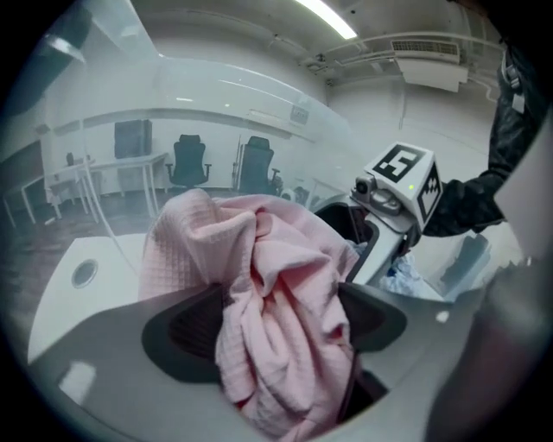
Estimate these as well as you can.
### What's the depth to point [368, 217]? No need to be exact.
Estimated at 14 centimeters.

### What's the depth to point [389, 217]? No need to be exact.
Estimated at 12 centimeters.

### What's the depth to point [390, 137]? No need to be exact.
Estimated at 152 centimeters.

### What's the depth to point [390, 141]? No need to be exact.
Estimated at 154 centimeters.

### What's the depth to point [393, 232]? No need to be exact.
Estimated at 11 centimeters.

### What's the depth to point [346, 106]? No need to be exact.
Estimated at 199 centimeters.

